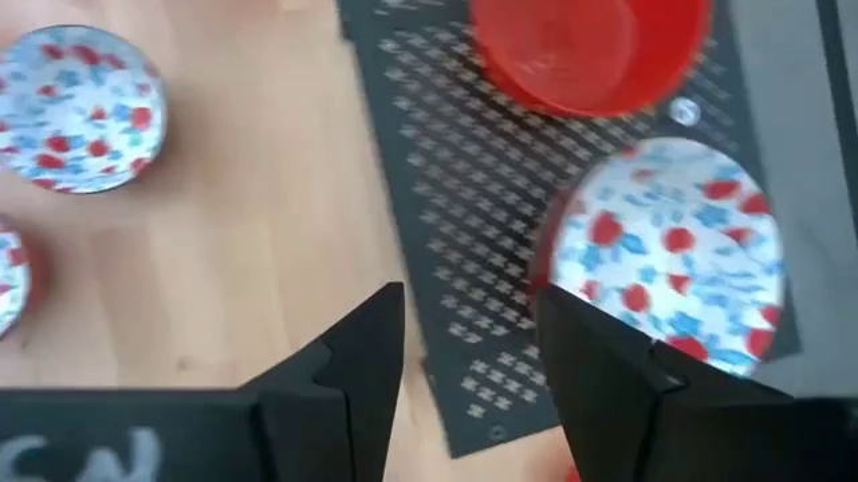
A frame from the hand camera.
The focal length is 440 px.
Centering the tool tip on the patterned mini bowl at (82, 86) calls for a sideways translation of 28.5 centimetres to the left.
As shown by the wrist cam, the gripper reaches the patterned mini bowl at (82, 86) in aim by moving up.
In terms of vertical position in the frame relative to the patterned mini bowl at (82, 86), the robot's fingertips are further down.
